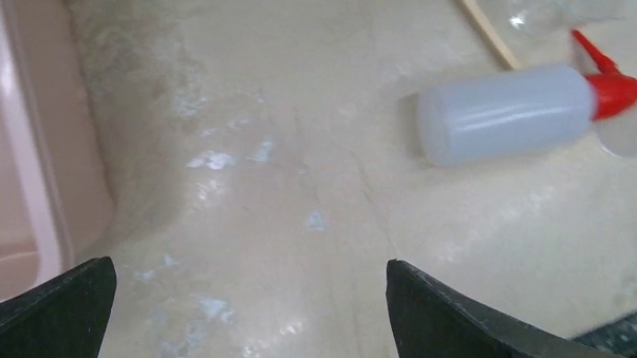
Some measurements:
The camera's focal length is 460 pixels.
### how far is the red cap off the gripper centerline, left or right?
The side offset from the fingertips to the red cap works out to 0.248 metres right.

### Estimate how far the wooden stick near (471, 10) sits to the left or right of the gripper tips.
The sideways correction needed to align the end effector with the wooden stick near (471, 10) is 0.157 metres right.

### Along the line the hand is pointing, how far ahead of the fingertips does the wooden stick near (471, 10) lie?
The fingertips would draw even with the wooden stick near (471, 10) after a forward move of 0.245 metres.

